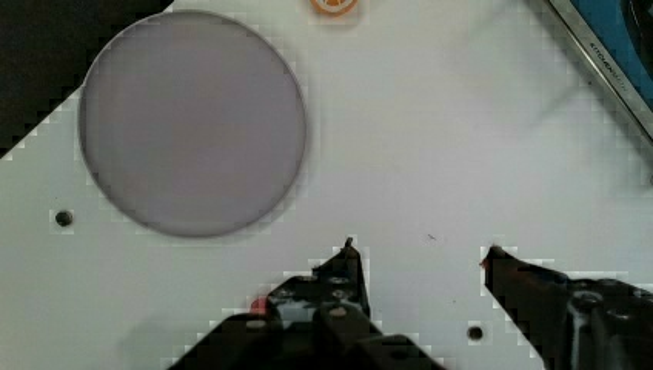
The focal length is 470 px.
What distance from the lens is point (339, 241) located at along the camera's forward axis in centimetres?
53.0

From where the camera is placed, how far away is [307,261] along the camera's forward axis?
52.8cm

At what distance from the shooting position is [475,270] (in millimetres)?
529

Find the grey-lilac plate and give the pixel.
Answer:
(191,122)

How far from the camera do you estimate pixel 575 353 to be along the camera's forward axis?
4.81 inches

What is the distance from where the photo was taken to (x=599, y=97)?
53.9 centimetres
